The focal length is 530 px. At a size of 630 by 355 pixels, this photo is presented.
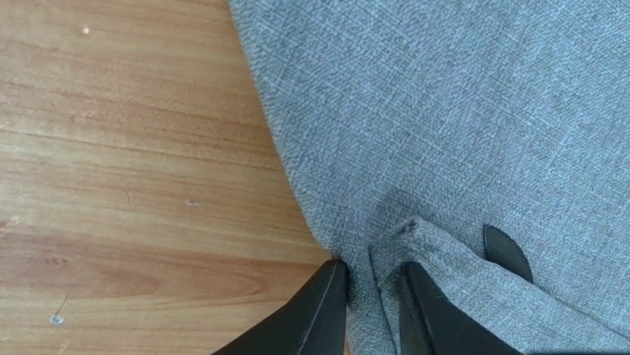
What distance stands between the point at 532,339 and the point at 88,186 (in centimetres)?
14.2

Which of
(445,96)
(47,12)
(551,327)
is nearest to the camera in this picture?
(47,12)

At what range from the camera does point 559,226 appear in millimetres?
162

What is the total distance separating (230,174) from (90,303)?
4.8cm

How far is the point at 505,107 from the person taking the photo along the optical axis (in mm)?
147

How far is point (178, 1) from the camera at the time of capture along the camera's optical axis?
0.410ft

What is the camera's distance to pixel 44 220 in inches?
5.15

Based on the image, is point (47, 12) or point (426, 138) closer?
point (47, 12)

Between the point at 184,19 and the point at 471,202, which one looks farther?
the point at 471,202

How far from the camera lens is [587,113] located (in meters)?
0.15

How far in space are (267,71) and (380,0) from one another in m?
0.03

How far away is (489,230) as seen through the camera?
156 mm

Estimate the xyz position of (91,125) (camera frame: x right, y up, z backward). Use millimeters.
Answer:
(-51, 12, -128)

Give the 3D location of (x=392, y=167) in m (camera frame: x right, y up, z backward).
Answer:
(0.022, 0.003, -0.144)

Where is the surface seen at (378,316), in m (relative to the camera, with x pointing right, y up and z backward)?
(0.019, -0.041, -0.153)

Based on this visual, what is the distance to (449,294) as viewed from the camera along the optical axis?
0.16m

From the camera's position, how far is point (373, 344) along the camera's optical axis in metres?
0.15

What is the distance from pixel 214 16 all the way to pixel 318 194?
0.162ft

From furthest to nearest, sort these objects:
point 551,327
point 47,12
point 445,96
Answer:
1. point 551,327
2. point 445,96
3. point 47,12

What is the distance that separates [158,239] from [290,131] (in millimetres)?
43

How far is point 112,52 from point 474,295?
11.9 cm

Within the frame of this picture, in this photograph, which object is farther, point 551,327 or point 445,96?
point 551,327

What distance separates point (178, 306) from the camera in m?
0.14
